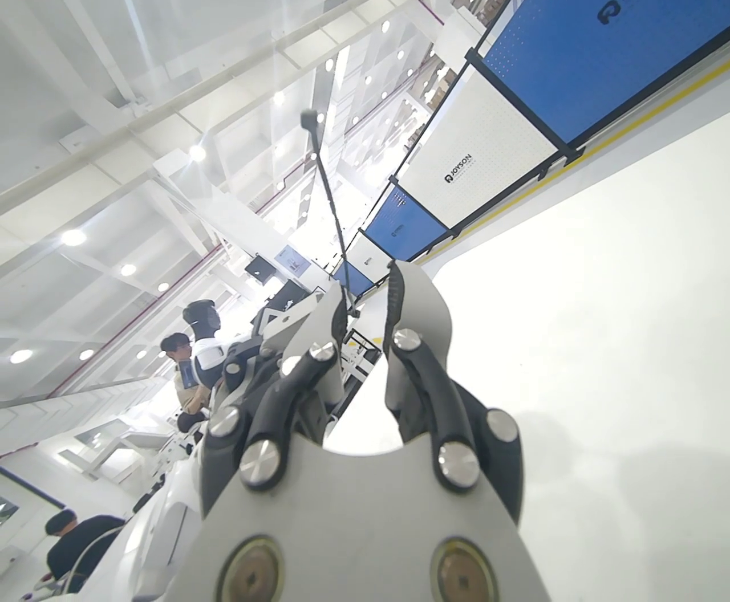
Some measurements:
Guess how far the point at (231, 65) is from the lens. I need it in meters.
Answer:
~5.495 m
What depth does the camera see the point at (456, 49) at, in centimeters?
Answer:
~683.5 cm
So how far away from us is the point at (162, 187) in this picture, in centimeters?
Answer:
~537.8 cm
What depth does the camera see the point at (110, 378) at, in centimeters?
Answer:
~689.5 cm
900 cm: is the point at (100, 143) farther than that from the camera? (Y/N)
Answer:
N
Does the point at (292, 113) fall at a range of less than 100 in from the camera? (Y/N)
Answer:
N
